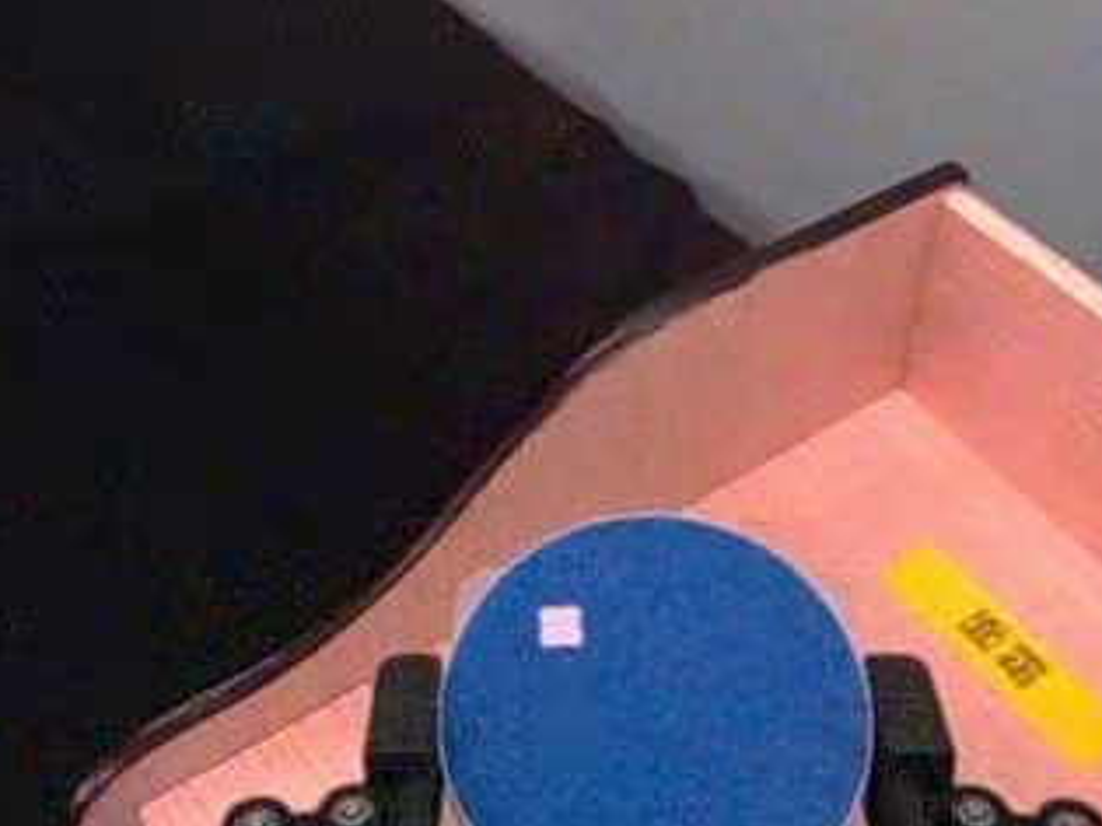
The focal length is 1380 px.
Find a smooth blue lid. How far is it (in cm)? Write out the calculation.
Location: (652, 722)
Edge pixels: (439, 726), (872, 726)
Apparent size = 872 - 439 = 433 px
Physical size: about 4.6 cm
Depth = focal length * physical size / apparent size = 1380 * 4.6 / 433 = 14.7 cm
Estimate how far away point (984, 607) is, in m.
0.26
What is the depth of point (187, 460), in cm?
39.5
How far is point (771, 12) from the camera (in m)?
0.42
